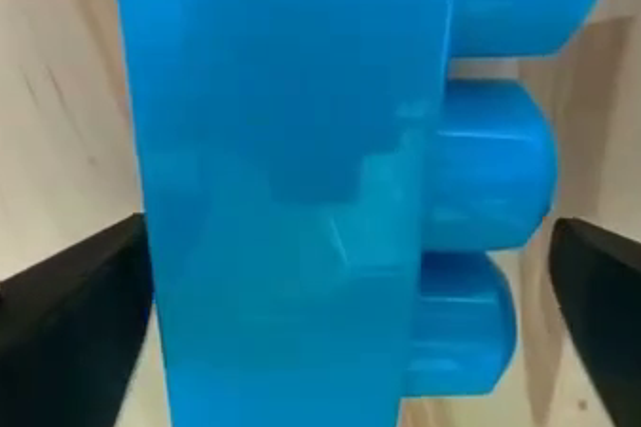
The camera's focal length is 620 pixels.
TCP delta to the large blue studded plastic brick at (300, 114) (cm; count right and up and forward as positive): [-1, 3, -3]
